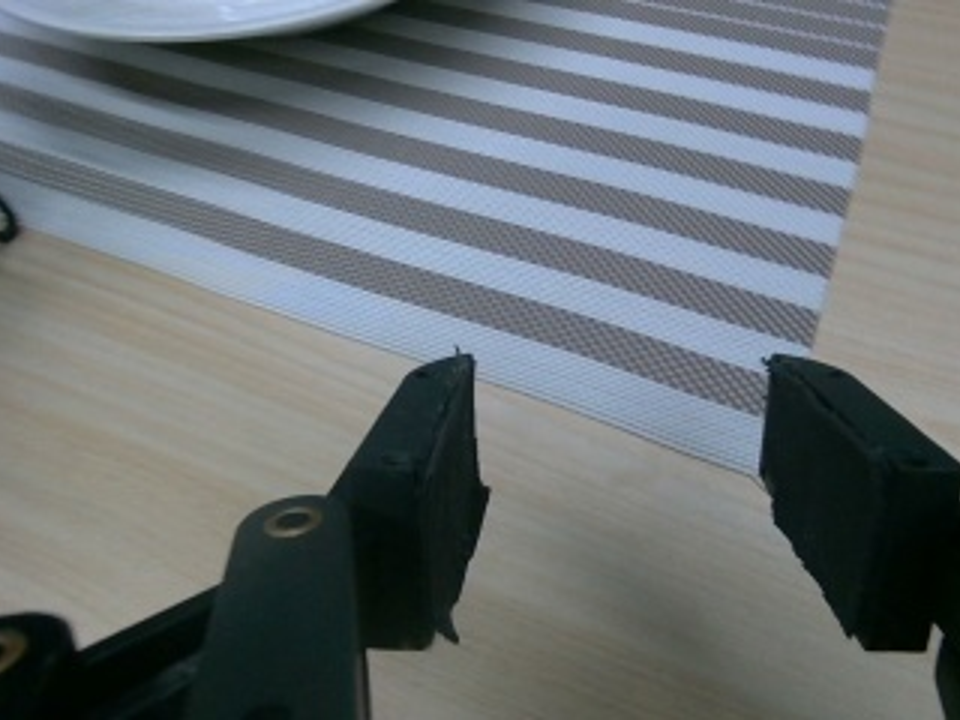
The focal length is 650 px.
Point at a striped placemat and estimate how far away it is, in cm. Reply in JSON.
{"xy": [529, 184], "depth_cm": 19.1}
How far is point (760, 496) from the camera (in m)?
0.142
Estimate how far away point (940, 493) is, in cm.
6.9
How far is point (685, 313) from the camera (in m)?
0.167
